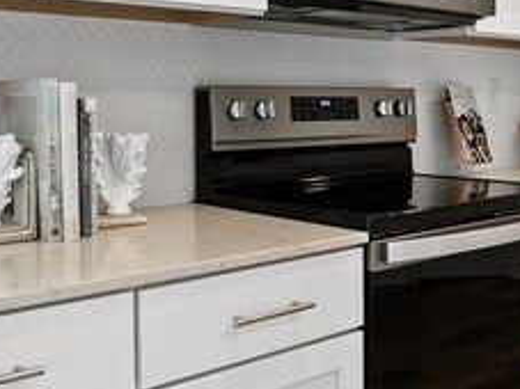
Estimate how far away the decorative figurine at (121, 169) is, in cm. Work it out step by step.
Edge pixels: (121, 132), (120, 216)
True size ≈ 17.4 cm
Size in the image = √((121 − 120)² + (216 − 132)²) = 84 px
Focal length ≈ 780 px
Depth = focal length × true size / size in the image = 780 × 17.4 / 84 = 161.6 cm
